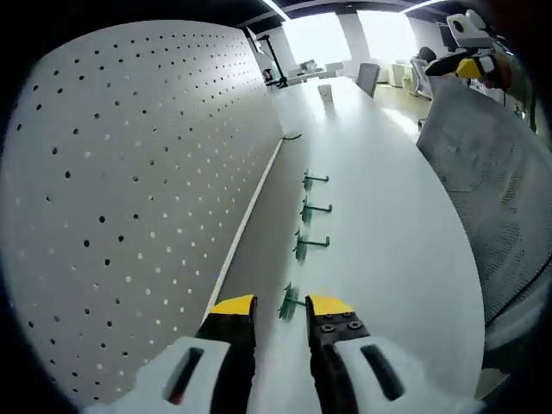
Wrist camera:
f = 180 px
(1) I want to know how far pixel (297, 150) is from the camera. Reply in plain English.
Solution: 438mm, roughly.
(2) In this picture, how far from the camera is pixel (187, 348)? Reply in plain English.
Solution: Pixel (187, 348) sits about 47mm away.
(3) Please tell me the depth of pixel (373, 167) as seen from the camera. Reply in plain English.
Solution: It's roughly 306mm from the lens.
